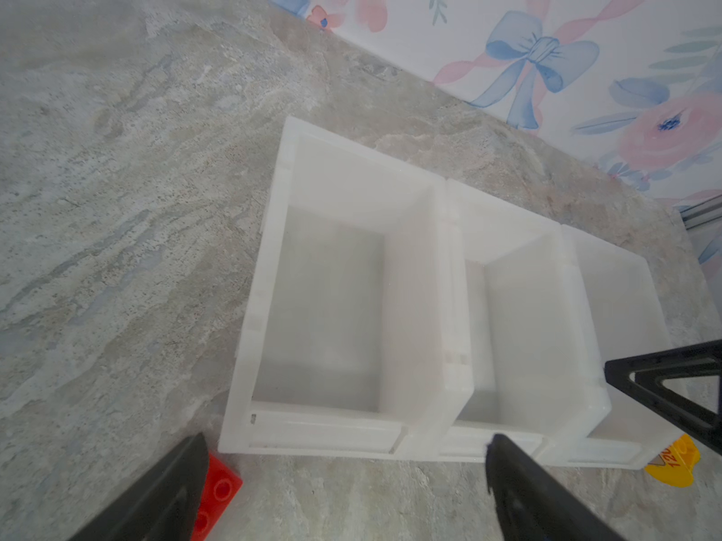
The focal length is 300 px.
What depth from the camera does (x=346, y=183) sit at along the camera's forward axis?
226 mm

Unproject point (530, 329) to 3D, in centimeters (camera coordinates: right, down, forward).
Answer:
(14.4, 4.8, 26.8)

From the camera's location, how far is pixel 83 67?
224mm

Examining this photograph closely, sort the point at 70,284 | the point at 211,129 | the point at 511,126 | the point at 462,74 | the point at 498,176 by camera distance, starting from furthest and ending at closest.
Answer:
the point at 511,126
the point at 462,74
the point at 498,176
the point at 211,129
the point at 70,284

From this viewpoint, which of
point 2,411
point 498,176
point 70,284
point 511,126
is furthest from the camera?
point 511,126

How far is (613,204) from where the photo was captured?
0.506m

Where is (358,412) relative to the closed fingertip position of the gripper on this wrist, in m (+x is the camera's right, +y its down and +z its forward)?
(0.003, 0.041, 0.121)

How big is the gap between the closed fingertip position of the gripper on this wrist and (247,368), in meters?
0.064

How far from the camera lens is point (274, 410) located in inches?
6.46

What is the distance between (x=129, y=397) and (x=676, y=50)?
65.4 cm

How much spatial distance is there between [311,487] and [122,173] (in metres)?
0.243

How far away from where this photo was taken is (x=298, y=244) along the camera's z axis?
9.74 inches

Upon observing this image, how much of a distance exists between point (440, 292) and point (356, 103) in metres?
0.240

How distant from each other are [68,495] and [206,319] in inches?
4.16

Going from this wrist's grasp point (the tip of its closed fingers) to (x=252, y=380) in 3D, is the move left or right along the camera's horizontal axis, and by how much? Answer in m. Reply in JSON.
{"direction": "left", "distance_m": 0.046}

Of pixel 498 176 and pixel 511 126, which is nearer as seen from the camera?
pixel 498 176

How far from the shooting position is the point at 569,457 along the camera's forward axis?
0.246 m

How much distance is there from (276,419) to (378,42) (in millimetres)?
422

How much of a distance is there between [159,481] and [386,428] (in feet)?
0.455

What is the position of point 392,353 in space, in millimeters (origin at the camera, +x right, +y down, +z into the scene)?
(23, 59, 231)

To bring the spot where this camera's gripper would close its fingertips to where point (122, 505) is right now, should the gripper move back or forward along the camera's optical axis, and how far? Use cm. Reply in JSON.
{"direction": "back", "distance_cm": 3.1}

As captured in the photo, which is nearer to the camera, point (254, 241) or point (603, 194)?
point (254, 241)

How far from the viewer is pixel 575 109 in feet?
1.529

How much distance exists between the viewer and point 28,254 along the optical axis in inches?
6.81

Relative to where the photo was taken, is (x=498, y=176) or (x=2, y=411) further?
(x=498, y=176)

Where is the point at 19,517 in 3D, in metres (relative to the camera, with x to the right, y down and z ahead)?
(-0.168, 0.114, 0.138)

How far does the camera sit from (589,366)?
0.753 feet
